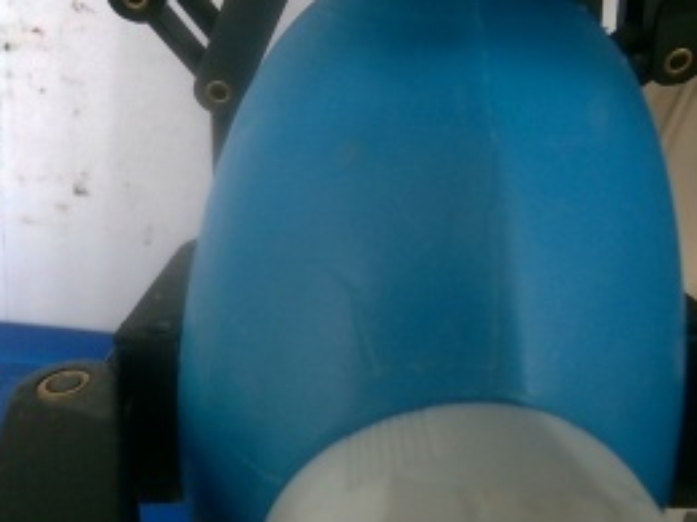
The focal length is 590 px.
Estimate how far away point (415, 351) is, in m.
0.062
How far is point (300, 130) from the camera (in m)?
0.070
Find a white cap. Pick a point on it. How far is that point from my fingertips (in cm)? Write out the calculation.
Where the fingertips would meet: pixel (389, 273), depth ≈ 11.4 cm
White cap: pixel (461, 482), depth ≈ 5.0 cm
Ahead = object depth - fingertip depth = 5.0 - 11.4 = -6.4 cm
Right of the fingertips ≈ 0.1 cm
Down from the fingertips ≈ 1.4 cm
Total distance = √(ahead² + right² + down²) = √((-6.4)² + 0.1² + 1.4²) = 6.6 cm
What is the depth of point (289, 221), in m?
0.068
